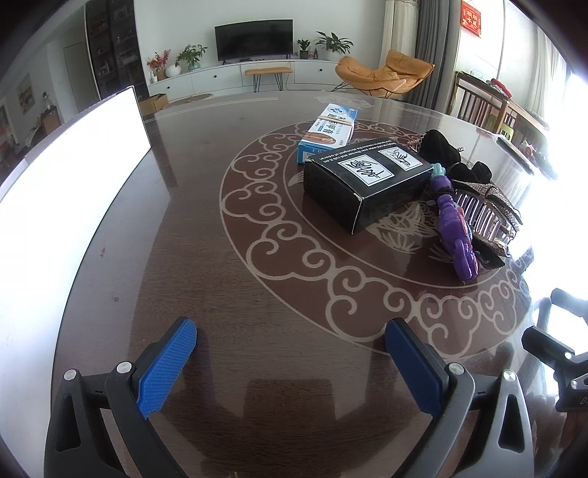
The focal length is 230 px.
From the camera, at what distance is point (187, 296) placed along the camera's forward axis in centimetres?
12.6

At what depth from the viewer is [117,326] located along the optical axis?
11.1 cm

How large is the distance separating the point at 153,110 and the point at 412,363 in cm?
285.9

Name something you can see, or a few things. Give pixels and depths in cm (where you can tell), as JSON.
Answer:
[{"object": "round dark table", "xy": [221, 294], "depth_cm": 12.7}, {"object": "bright white panel", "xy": [63, 173]}, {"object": "black box", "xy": [364, 180], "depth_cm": 13.5}, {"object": "purple toy clip", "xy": [458, 235], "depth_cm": 10.7}]

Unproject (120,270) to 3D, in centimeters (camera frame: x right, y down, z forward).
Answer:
(-12.6, 1.1, 13.6)

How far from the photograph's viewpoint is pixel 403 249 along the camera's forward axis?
145 mm

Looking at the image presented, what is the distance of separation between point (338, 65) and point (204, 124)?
1.974m

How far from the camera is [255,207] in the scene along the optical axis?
170mm

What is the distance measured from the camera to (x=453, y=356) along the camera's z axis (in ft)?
0.324

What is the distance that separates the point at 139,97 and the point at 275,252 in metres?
3.277

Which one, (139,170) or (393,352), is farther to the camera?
(139,170)

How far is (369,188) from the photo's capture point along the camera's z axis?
0.430 ft

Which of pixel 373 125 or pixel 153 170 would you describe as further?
pixel 373 125

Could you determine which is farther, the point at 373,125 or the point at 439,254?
the point at 373,125

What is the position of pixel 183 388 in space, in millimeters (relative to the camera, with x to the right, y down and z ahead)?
(-54, 69, 94)

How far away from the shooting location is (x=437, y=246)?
147mm

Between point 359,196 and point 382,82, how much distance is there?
186.0cm

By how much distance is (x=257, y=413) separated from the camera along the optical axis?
89 mm
